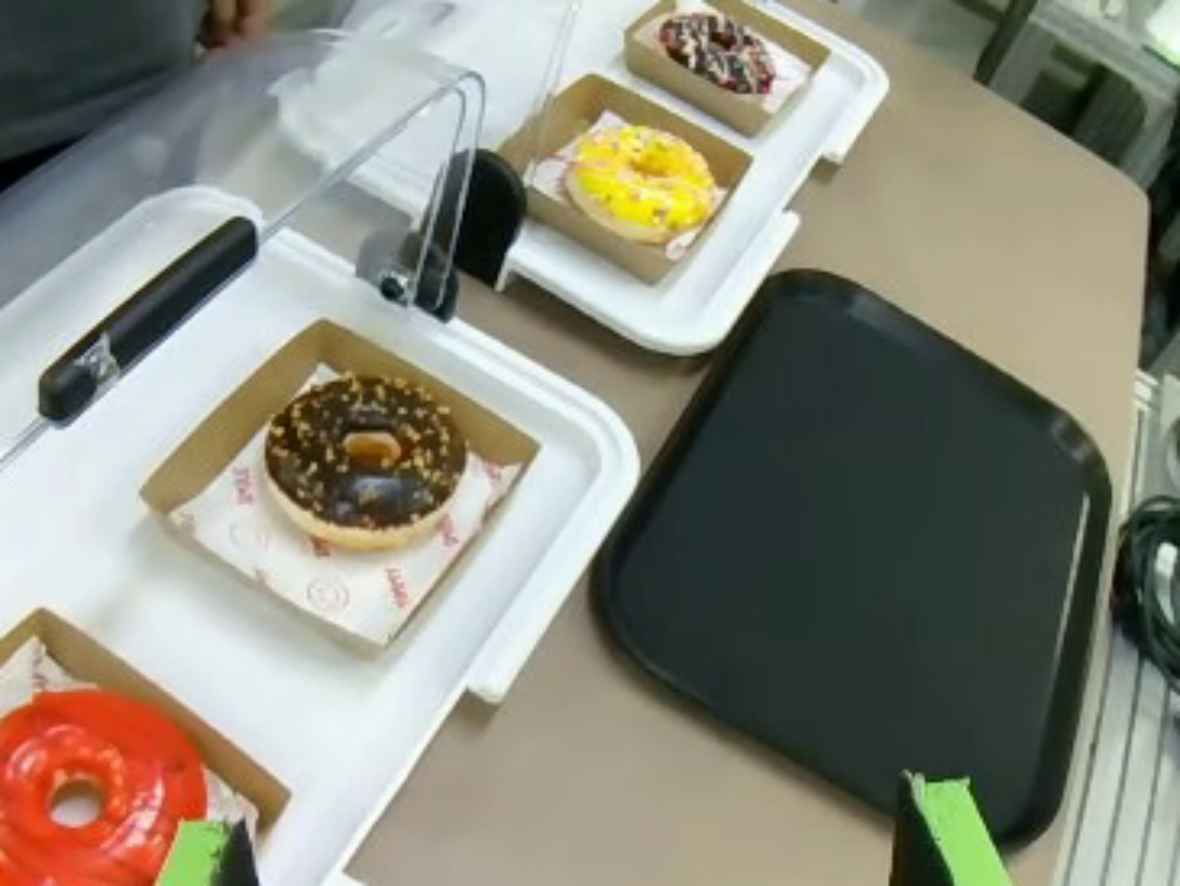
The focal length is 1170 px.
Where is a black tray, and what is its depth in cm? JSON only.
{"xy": [851, 557], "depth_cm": 60.9}
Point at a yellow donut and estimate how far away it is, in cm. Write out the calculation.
Pixel: (644, 185)
Opposite edges: (570, 159), (711, 206)
Size in pixels = √((711 − 570)² + (206 − 159)²) = 149 px
Physical size ≈ 9.3 cm
Depth = focal length × physical size ÷ size in pixels = 1170 × 9.3 ÷ 149 = 73.0 cm
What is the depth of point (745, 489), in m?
0.619
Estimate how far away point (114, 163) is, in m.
0.407
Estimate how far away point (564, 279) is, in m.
0.647
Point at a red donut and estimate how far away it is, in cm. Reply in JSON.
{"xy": [105, 742], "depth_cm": 41.1}
